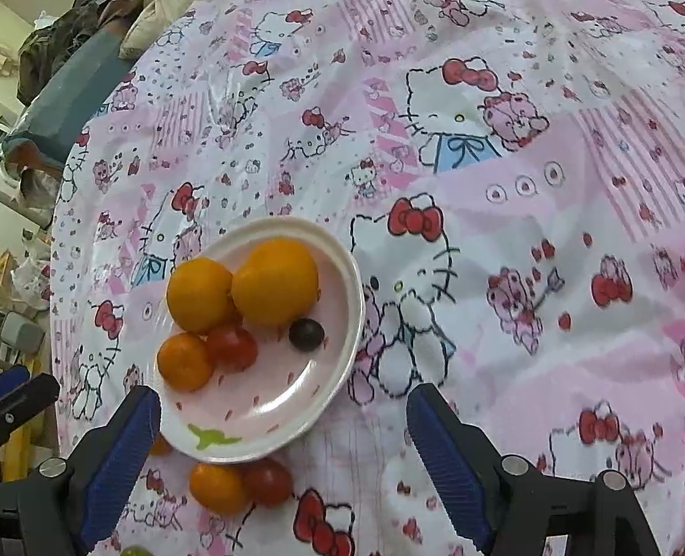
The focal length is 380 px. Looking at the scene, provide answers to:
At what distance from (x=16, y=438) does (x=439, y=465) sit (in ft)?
5.304

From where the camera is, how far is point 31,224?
78.16 inches

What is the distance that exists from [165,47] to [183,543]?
0.730 metres

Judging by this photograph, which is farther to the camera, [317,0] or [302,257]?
[317,0]

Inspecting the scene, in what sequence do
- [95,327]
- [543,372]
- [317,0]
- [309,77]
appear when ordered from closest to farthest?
[543,372]
[95,327]
[309,77]
[317,0]

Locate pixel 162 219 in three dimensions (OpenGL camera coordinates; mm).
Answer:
(-202, 68, -393)

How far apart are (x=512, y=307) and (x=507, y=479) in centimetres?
15.6

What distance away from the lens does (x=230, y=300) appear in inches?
10.92

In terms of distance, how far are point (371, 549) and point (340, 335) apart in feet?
0.450

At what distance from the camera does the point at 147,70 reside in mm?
515

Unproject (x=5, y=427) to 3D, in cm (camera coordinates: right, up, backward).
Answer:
(-16.7, -7.7, -12.5)

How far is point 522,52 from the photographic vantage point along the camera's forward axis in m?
0.266

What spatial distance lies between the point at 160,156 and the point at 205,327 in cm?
31.0

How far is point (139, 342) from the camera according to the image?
1.059 feet

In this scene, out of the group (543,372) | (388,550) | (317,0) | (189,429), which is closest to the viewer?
(388,550)

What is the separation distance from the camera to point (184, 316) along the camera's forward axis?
10.61 inches

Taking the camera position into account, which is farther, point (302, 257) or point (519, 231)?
point (302, 257)

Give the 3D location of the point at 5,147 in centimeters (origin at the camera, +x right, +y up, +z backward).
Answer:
(-49.3, 20.7, -38.0)

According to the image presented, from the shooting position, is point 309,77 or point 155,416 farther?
point 309,77

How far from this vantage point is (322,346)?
259mm

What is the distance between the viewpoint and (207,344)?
10.87 inches

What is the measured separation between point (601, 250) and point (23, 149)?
68.6 cm

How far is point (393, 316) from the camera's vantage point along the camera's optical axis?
0.787 ft
